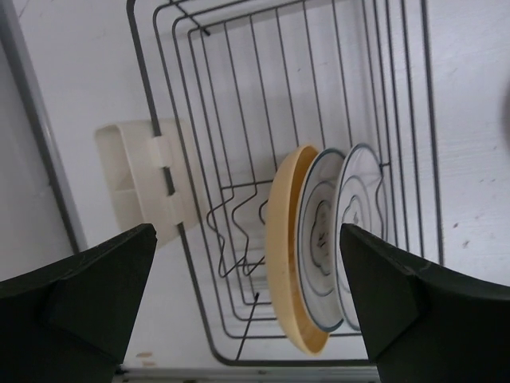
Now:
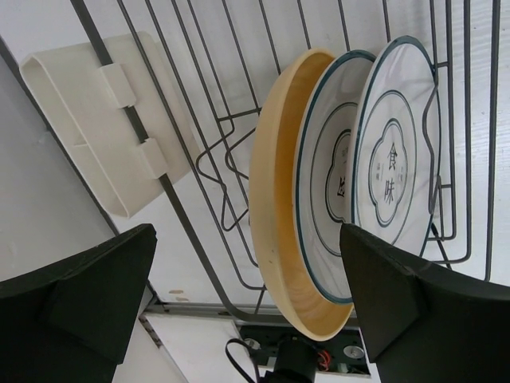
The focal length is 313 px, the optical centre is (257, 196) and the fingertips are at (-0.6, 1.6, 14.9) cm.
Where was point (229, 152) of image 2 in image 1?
[233, 213]
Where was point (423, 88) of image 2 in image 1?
[374, 178]
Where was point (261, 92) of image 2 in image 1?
[258, 171]
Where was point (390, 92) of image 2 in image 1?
[354, 177]
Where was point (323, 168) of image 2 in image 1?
[309, 225]
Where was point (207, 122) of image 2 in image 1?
[213, 189]
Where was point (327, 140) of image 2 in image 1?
[312, 205]
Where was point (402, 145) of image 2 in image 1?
[361, 214]
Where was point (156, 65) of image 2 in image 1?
[187, 141]
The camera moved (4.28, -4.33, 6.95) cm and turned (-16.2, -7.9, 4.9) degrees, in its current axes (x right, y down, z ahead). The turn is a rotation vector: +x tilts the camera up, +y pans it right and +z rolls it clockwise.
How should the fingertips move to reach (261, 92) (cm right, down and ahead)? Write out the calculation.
In image 1: (258, 171)
Lens distortion: small
Without the rotation = (258, 171) rotated by (16.2, 7.9, -4.9) degrees = (297, 75)
Parallax in x = 297 − 261 = 36 px
Pixels from centre = 297 − 257 = 40 px
Depth = (focal length × move right − pixels from centre × move ahead) / parallax = (313 × 4.28 − 40 × 6.95) / 36 = (1339.64 − 278) / 36 = 1061.64 / 36 = 29.5 cm
Right of the camera = (x − centre x) × depth / focal length = (261 − 257) × 29.5 / 313 = 0.4 cm
Down from the camera = (y − centre y) × depth / focal length = (92 − 196) × 29.5 / 313 = -9.8 cm
Offset = (right, down, depth) − fingertips = (0.4, -9.8, 29.5) − (-0.6, 1.6, 14.9) = (1.0, -11.4, 14.6) cm
Would closing now pinch that exact spot? no
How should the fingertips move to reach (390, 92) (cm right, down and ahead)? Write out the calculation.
In image 1: (354, 177)
Lens distortion: small
Without the rotation = (354, 177) rotated by (16.2, 7.9, -4.9) degrees = (406, 69)
Parallax in y = 69 − 92 = -23 px
Pixels from centre = 69 − 196 = -127 px
Depth = (focal length × move down − pixels from centre × move ahead) / parallax = (313 × (-4.33) − (-127) × 6.95) / (-23) = (-1355.29 − (-882.65)) / (-23) = -472.64 / (-23) = 20.5 cm
Right of the camera = (x − centre x) × depth / focal length = (390 − 257) × 20.5 / 313 = 8.7 cm
Down from the camera = (y − centre y) × depth / focal length = (92 − 196) × 20.5 / 313 = -6.8 cm
Offset = (right, down, depth) − fingertips = (8.7, -6.8, 20.5) − (-0.6, 1.6, 14.9) = (9.3, -8.4, 5.6) cm
Would closing now pinch that exact spot? no
